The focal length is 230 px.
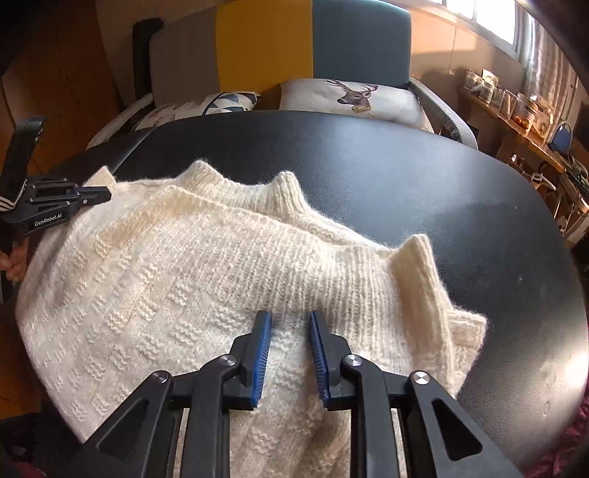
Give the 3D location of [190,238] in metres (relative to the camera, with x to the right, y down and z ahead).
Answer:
(-0.074, -0.014, 0.159)

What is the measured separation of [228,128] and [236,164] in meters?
0.119

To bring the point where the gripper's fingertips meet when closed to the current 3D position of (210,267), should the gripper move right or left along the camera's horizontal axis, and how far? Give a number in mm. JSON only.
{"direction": "left", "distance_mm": 53}

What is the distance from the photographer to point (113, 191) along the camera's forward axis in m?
0.212

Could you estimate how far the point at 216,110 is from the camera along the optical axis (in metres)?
0.582

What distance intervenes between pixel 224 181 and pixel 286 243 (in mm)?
115

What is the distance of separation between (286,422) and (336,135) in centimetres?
33.7

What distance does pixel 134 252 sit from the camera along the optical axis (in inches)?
5.96

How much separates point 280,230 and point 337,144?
0.634ft

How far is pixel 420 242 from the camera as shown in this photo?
12.7cm

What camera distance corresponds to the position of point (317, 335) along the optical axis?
10.0 centimetres

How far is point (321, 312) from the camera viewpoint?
0.381ft

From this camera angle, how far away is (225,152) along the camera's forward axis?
28.2cm

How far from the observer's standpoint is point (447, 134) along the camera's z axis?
1.401ft

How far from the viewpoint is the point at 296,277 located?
13.7 cm

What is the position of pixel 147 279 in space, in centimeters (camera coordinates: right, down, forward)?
(-10.0, 1.6, 13.7)

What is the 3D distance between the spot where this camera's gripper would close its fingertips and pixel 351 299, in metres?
0.037

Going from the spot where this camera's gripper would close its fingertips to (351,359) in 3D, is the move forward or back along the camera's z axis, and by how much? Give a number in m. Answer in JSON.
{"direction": "back", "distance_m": 0.050}

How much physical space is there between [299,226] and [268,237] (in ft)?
0.099

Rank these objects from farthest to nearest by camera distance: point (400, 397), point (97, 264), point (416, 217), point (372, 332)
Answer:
point (416, 217), point (97, 264), point (372, 332), point (400, 397)

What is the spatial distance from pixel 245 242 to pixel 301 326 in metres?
0.070

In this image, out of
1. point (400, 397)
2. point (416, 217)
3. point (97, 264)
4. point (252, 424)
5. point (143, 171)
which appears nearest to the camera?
point (400, 397)

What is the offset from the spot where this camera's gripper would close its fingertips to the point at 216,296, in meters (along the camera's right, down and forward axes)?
(-0.045, -0.013, 0.003)

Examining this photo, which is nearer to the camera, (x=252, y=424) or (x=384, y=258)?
(x=252, y=424)

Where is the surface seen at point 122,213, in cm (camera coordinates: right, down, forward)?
(-16.6, -4.4, 17.9)

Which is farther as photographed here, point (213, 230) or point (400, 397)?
point (213, 230)

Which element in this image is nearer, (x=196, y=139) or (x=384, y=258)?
(x=384, y=258)
